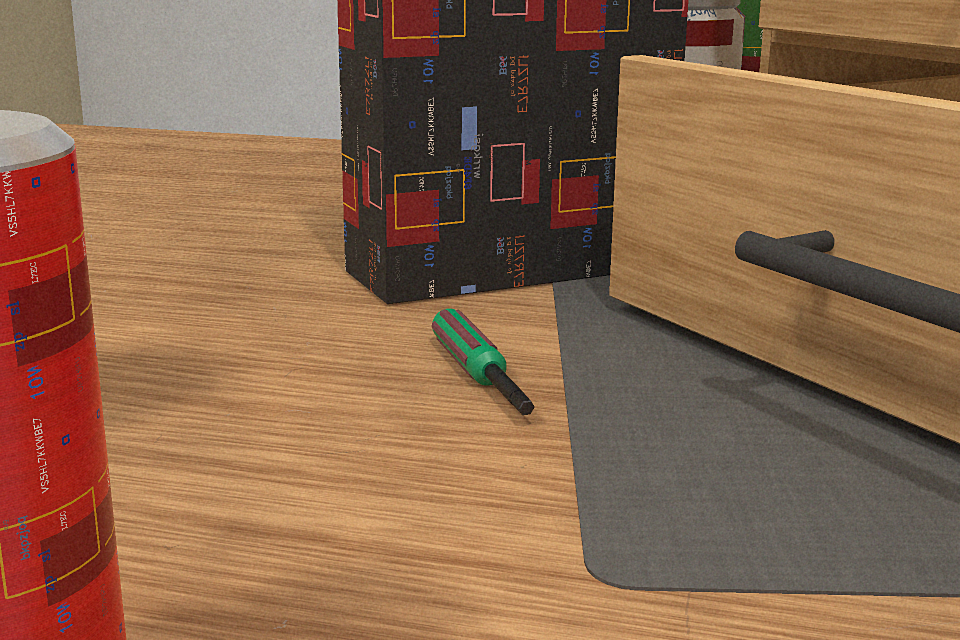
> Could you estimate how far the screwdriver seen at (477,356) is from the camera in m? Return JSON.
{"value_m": 0.449}
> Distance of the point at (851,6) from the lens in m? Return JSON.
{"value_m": 0.495}
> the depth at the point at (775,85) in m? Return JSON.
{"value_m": 0.431}
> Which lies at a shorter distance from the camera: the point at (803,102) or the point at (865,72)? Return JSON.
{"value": "point at (803,102)"}
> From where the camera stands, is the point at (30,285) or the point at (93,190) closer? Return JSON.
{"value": "point at (30,285)"}
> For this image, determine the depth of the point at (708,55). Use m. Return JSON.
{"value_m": 0.635}
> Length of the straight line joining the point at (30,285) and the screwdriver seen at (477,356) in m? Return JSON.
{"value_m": 0.251}
